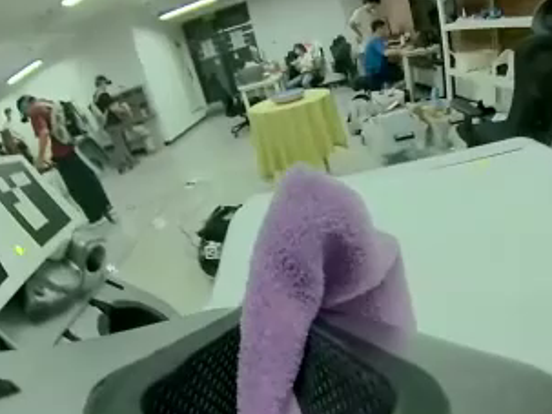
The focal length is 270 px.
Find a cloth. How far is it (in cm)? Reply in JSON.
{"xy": [301, 132], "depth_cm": 179.8}
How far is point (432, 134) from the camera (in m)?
2.190
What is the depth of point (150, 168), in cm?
397.8
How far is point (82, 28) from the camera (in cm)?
432.4
